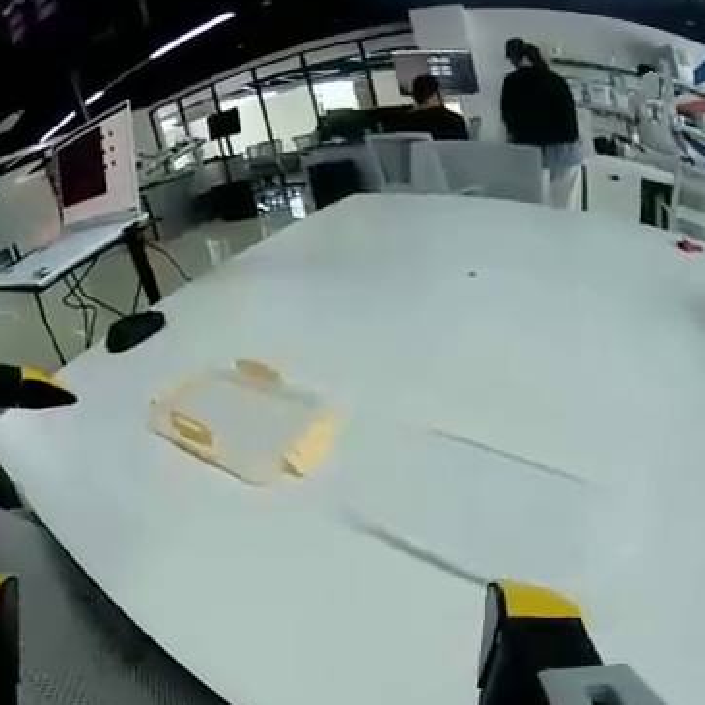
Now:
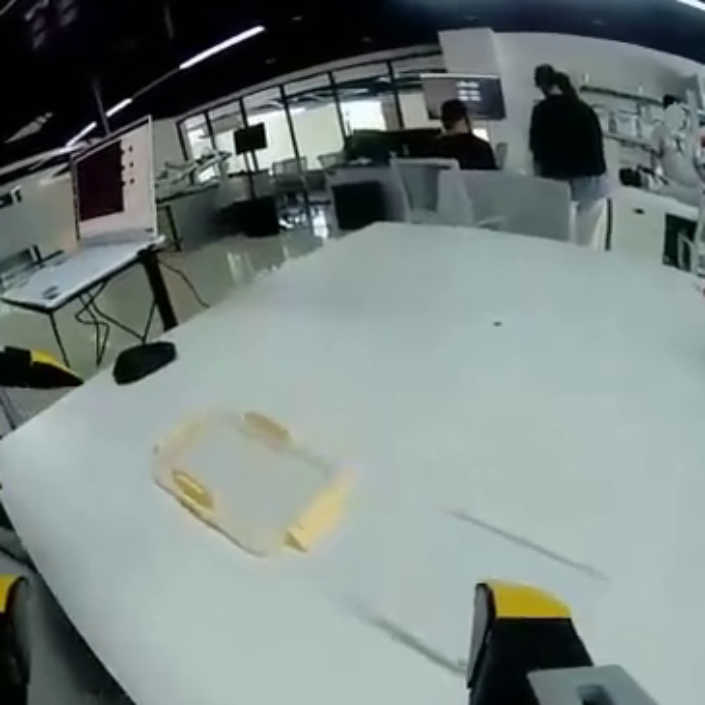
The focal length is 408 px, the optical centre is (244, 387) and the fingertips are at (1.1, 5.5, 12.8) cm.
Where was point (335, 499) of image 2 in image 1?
[328, 430]
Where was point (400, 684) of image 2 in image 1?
[402, 588]
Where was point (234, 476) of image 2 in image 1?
[231, 417]
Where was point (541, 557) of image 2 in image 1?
[531, 469]
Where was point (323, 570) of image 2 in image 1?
[320, 492]
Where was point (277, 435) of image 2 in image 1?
[269, 378]
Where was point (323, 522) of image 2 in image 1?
[319, 450]
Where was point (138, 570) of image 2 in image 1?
[141, 510]
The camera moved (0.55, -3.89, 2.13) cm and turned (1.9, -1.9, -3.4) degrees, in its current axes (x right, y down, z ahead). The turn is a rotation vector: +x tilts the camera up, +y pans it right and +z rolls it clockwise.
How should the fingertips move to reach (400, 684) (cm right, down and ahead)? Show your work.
Same point in image 1: (402, 588)
Lens distortion: too large to triangulate
Depth by eye ≈ 17.8 cm
Right of the camera ≈ 9.1 cm
Down from the camera ≈ 17.3 cm
From the fingertips = (right, down, depth) - fingertips = (9.1, 17.3, 17.8) - (1.1, 5.5, 12.8) = (8.0, 11.8, 5.0) cm
Is that point where the fingertips would close? no
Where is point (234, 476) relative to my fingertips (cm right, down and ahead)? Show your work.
Same point in image 1: (231, 417)
Lens distortion: small
Without the rotation = (231, 417) rotated by (-1.9, 1.9, 3.4) degrees = (242, 430)
Parallax in y = 430 - 476 = -46 px
Pixels from centre = 430 - 387 = 43 px
Depth = (focal length · move down - pixels from centre · move ahead) / parallax = (408 · (-3.89) - 43 · 2.13) / (-46) = (-1587.12 - 91.59) / (-46) = -1678.71 / (-46) = 36.5 cm
Right of the camera = (x - centre x) · depth / focal length = (234 - 244) · 36.5 / 408 = -0.9 cm
Down from the camera = (y - centre y) · depth / focal length = (476 - 387) · 36.5 / 408 = 8.0 cm
From the fingertips = (right, down, depth) - fingertips = (-0.9, 8.0, 36.5) - (1.1, 5.5, 12.8) = (-2.0, 2.5, 23.7) cm
Is that point where the fingertips would close? no
